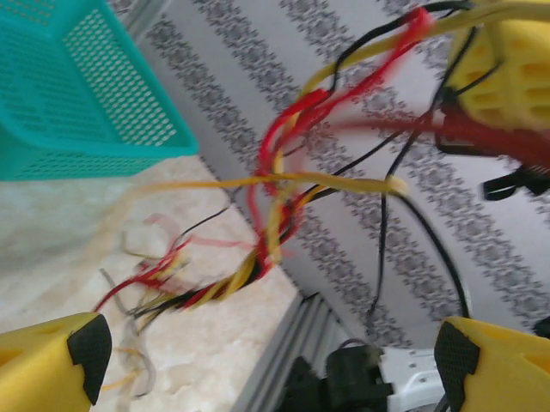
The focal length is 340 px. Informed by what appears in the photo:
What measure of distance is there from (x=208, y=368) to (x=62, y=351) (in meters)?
0.373

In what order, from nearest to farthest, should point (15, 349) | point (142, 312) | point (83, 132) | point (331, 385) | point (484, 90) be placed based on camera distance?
point (15, 349) < point (484, 90) < point (142, 312) < point (331, 385) < point (83, 132)

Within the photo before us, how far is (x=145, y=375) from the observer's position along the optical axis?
1.127ft

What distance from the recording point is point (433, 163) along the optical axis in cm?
59.6

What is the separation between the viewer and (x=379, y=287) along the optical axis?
713 mm

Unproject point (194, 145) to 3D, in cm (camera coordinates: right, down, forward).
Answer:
(-10.7, -9.1, 48.5)

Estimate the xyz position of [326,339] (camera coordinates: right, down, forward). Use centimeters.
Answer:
(11.5, 26.0, 67.1)

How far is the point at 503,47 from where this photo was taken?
0.395ft

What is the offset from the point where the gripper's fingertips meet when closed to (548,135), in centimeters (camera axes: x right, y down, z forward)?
(11.9, -6.6, 4.9)

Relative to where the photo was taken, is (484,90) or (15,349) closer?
(15,349)

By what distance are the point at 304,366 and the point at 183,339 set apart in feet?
0.766

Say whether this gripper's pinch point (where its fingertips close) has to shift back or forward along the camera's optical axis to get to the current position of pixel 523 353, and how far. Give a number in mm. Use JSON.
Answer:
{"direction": "back", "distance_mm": 23}

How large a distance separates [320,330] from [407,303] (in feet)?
0.634

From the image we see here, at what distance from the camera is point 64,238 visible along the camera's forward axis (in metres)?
0.363

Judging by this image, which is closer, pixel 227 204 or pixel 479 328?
pixel 479 328

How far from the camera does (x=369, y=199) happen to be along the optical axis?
2.241 ft

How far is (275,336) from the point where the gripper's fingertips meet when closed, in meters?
0.490

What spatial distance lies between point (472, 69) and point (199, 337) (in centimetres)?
40.5

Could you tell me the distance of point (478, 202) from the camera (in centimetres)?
58.5

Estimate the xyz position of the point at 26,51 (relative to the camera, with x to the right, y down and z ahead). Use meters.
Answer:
(-0.349, -0.227, 0.480)

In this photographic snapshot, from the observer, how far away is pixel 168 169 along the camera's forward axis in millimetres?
590

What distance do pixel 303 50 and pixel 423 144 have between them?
0.961 feet

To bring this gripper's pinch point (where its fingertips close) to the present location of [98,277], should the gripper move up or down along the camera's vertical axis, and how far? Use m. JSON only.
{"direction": "down", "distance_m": 0.041}

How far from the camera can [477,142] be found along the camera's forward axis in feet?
0.555

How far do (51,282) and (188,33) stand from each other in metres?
0.613

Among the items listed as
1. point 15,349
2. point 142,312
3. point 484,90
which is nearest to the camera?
point 15,349
